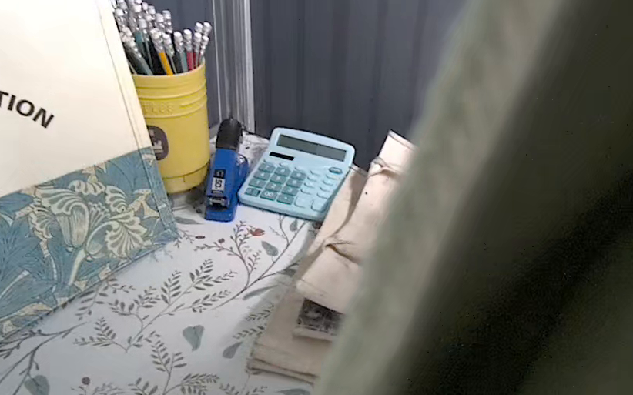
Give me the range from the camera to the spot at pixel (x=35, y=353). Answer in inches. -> 20.1 in
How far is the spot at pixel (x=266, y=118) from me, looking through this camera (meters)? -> 0.951 m
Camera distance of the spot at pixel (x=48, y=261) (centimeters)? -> 56.2 cm
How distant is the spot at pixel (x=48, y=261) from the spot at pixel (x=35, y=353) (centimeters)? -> 8.5 cm
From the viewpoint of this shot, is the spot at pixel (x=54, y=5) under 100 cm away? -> yes
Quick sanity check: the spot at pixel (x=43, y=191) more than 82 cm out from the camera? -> no
